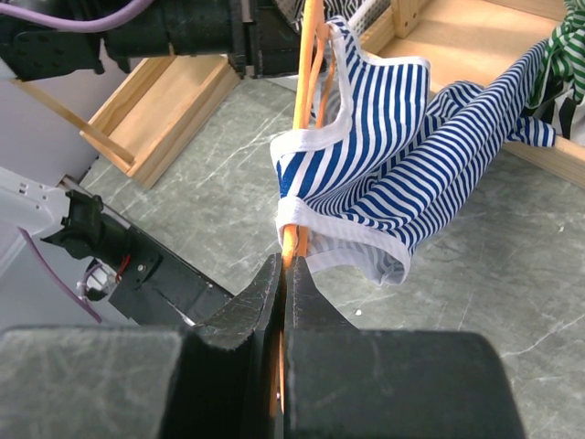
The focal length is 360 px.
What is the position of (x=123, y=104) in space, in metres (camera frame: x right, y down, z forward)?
(-0.398, -0.256, 0.807)

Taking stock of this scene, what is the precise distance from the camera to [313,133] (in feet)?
0.597

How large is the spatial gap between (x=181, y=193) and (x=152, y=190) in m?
0.075

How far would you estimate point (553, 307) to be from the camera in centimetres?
39.6

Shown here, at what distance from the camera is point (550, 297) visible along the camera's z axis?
401 millimetres

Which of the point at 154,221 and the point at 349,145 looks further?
the point at 154,221

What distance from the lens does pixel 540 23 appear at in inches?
21.20

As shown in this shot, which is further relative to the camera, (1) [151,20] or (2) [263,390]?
(1) [151,20]

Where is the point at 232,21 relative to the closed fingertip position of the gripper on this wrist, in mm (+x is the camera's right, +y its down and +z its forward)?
(-53, -190, 161)

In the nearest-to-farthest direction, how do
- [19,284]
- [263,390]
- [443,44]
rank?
[263,390] < [443,44] < [19,284]

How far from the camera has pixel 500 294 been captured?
16.54 inches

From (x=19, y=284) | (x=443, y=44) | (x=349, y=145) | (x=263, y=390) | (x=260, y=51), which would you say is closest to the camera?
(x=263, y=390)

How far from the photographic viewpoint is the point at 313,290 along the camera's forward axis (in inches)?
4.04

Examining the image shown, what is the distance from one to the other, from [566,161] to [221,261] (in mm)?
488

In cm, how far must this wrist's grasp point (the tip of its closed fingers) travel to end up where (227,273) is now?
43.4

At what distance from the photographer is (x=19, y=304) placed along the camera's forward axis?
701 millimetres

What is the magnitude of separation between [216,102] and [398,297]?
513 mm

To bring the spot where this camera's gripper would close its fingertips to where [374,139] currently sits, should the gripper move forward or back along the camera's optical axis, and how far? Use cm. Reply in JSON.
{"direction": "forward", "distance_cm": 6.4}

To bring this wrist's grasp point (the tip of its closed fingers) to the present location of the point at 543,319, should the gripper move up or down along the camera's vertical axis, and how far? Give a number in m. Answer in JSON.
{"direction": "down", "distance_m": 0.095}

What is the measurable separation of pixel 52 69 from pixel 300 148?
0.269 metres

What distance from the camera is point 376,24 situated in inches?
23.00

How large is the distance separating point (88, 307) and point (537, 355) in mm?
678

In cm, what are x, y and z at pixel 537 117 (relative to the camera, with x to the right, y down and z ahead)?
(30.3, -12.7, 45.0)

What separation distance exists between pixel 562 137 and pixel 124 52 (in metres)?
0.500

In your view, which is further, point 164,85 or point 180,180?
point 164,85

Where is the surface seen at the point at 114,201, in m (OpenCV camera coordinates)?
(-0.377, -0.033, 0.727)

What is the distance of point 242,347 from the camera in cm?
4.2
